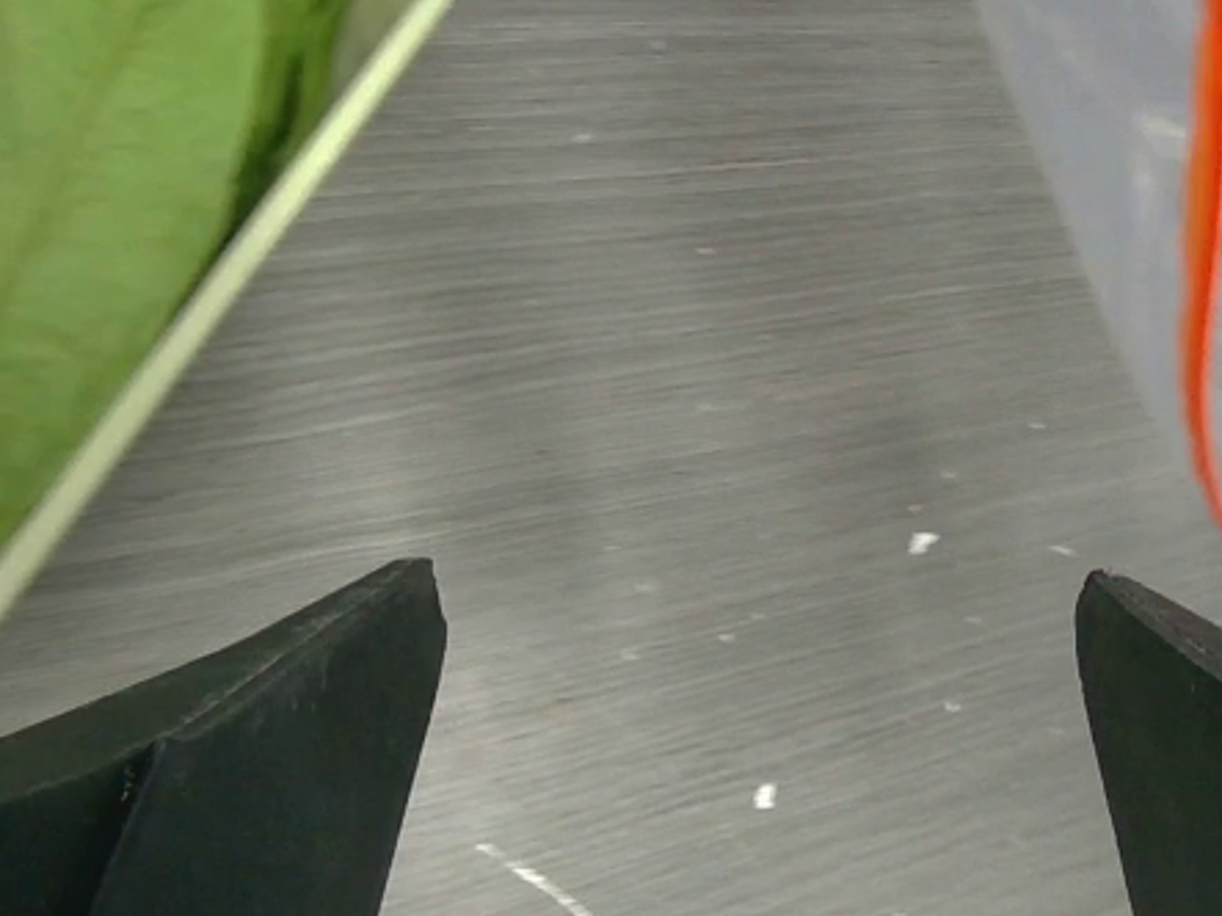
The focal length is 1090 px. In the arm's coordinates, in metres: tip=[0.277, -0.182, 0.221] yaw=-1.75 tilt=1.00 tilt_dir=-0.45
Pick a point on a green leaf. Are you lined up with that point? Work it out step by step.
Green leaf: pixel (75, 95)
Going straight down, the gripper lands at: (509, 559)
Error right in the image ≈ -0.109 m
Error up in the image ≈ 0.100 m
Image right, in the arm's axes = (cos(yaw), sin(yaw)) = (cos(-1.75), sin(-1.75)) = (-0.178, -0.984)
Image up, in the arm's axes = (-sin(yaw), cos(yaw)) = (0.984, -0.178)
Move = error right × image right + error up × image up = -0.109 × (-0.178, -0.984) + 0.100 × (0.984, -0.178) = (0.118, 0.089) m
New position = tip + move = (0.277, -0.182) + (0.118, 0.089) = (0.395, -0.093) m
Distance to move = √(0.118² + 0.089²) = 0.148 m
Lined up (within 0.02 m)? 0.148 ≥ 0.02, so no
